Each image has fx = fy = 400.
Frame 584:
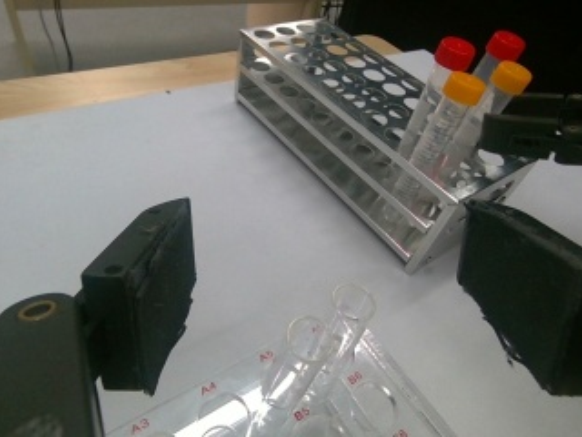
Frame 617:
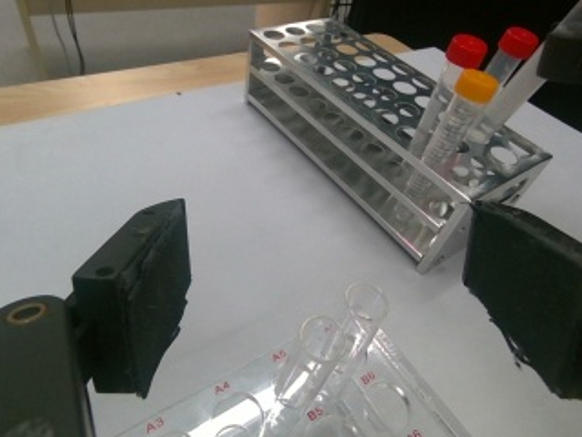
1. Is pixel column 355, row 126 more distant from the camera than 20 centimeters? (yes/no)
yes
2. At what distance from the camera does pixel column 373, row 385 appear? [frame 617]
approximately 14.8 centimeters
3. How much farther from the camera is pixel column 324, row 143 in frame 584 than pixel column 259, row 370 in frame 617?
16.2 centimeters
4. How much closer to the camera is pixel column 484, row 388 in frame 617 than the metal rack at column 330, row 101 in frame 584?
5.9 centimeters
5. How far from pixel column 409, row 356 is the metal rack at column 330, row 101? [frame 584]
approximately 18.0 centimeters
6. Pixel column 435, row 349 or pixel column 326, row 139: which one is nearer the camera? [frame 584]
pixel column 435, row 349
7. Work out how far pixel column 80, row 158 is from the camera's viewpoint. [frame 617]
approximately 31.1 centimeters
